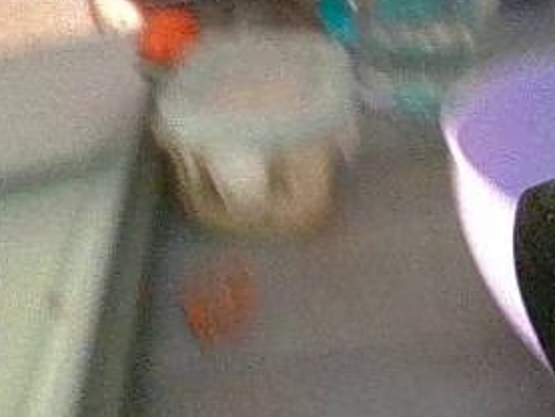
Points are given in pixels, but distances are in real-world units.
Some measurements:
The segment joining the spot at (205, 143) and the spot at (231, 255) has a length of 3.9 cm.
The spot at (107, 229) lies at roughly 25.2 cm from the camera.
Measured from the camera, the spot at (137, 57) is 26.1 cm away.
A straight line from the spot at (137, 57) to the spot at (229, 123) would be 3.7 cm long.
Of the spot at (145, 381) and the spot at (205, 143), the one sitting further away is the spot at (205, 143).
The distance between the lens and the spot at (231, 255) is 27.7 cm.
